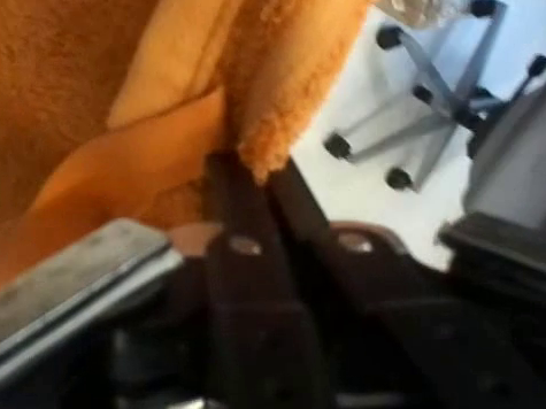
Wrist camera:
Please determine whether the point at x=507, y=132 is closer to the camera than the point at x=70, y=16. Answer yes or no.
no

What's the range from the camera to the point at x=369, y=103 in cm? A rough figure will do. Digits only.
242

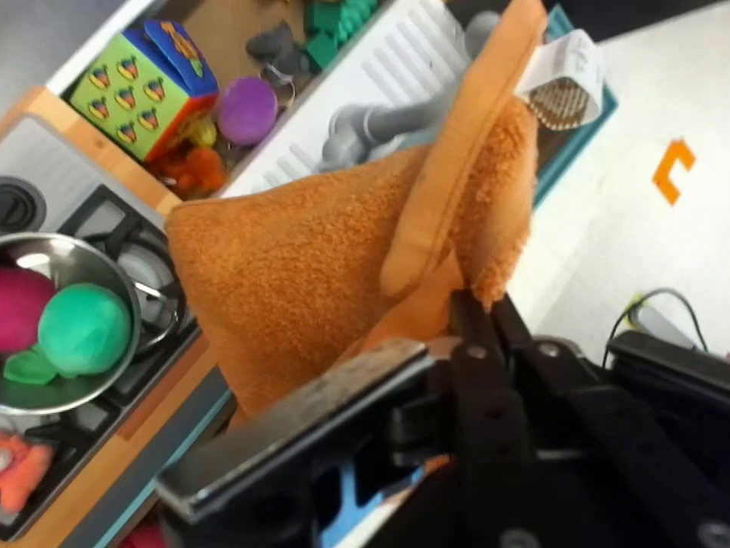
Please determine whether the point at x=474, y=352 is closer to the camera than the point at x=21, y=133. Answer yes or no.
yes

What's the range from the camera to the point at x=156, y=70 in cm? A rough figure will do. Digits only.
45

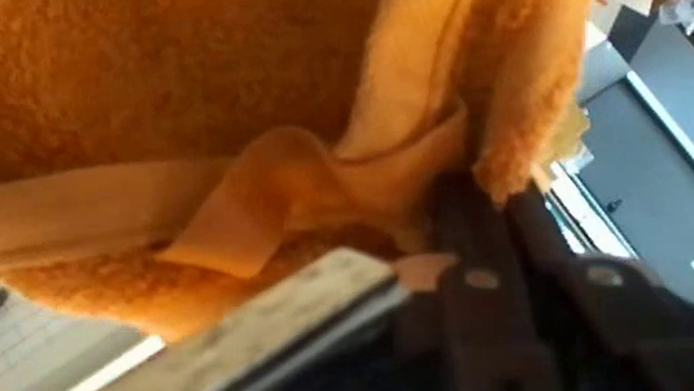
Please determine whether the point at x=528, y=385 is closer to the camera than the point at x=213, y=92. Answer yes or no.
yes

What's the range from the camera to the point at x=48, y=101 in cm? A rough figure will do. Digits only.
19

